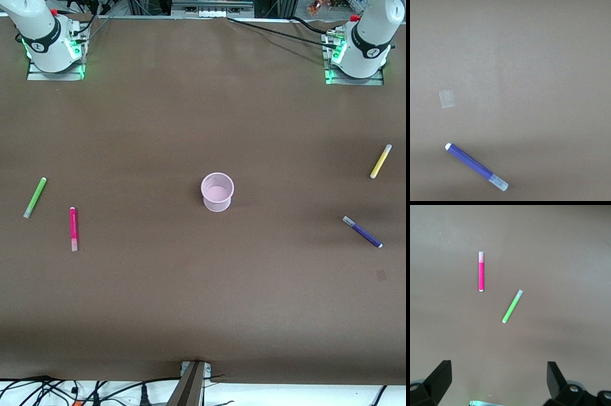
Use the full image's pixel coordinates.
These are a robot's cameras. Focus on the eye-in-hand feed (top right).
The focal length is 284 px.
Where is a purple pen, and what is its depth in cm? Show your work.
Pixel: (476, 167)
Opposite edges: (446, 145), (507, 188)
Apparent size = sqrt((507 - 446)^2 + (188 - 145)^2) = 75 px
True size: about 13.5 cm
Distance = focal length * true size / apparent size = 284 * 13.5 / 75 = 51.1 cm
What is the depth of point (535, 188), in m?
0.519
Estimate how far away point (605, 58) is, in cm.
48.6
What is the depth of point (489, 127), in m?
0.503
